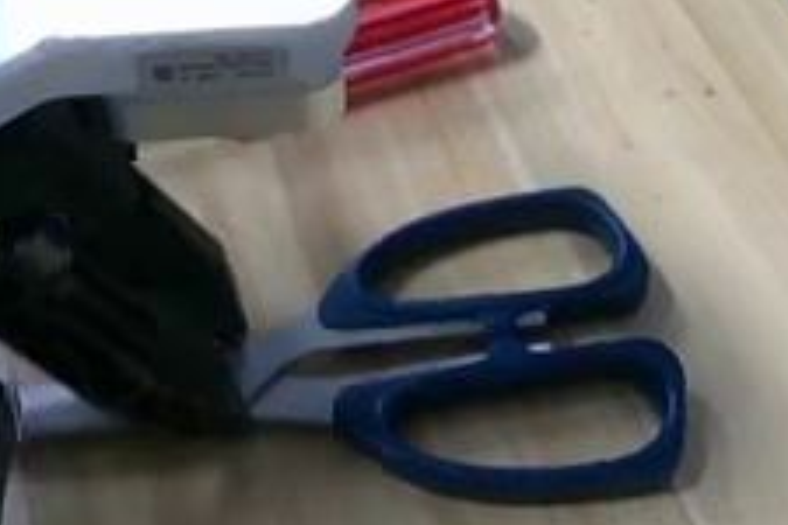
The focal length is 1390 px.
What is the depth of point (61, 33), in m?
0.216
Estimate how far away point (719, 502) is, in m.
0.290
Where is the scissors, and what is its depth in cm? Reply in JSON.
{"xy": [509, 327], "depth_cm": 31.3}
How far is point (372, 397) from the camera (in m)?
0.300
